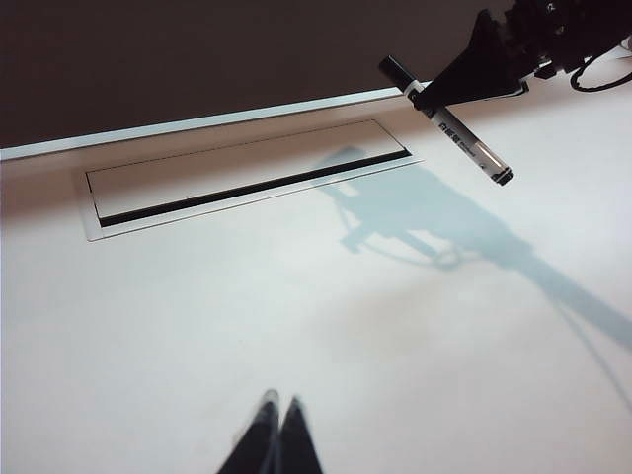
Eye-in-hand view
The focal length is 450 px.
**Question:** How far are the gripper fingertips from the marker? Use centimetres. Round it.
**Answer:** 32 centimeters

